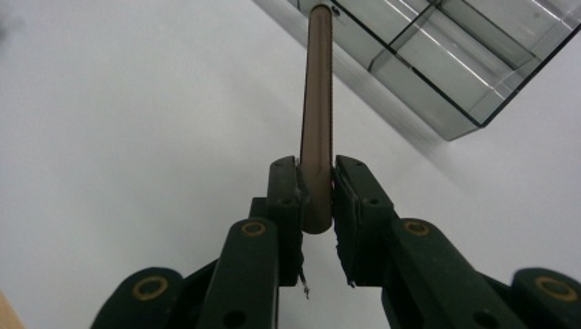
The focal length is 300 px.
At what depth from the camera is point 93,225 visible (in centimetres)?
18.5

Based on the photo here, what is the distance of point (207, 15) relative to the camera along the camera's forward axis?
201 millimetres

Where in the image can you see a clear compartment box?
[466,103]

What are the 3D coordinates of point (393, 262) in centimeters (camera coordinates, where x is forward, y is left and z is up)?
(6.7, -2.4, -2.2)

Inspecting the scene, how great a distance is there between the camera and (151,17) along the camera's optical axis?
0.204 meters

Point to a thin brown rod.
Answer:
[317, 103]

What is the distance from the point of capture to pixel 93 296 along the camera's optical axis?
0.589ft

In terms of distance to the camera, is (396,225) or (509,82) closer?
(396,225)

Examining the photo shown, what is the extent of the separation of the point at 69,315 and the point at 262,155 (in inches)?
5.98

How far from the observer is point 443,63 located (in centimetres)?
18.5

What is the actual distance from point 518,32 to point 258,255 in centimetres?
22.0

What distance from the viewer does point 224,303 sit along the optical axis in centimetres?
4.9

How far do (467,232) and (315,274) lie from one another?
0.091m

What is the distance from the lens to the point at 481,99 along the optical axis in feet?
0.589

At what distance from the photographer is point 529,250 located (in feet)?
0.549

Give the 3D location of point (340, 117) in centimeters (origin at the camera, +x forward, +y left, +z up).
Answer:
(18.6, -3.1, 2.9)

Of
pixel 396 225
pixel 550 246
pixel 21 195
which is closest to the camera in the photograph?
pixel 396 225

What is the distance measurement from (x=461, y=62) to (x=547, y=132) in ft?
0.215
